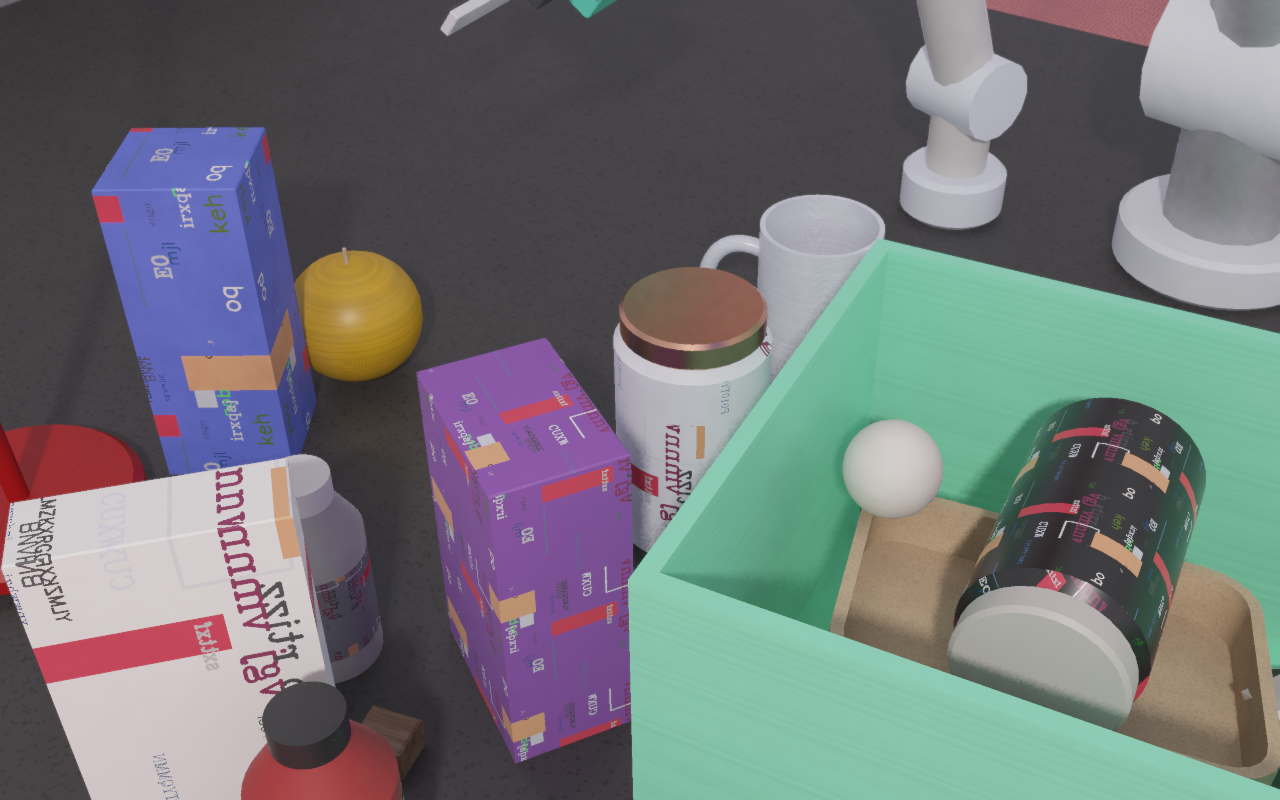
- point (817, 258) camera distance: 80.6 centimeters
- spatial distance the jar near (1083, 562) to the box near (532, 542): 21.3 centimeters
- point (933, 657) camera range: 58.5 centimeters
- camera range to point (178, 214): 71.3 centimeters
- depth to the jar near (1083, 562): 52.5 centimeters
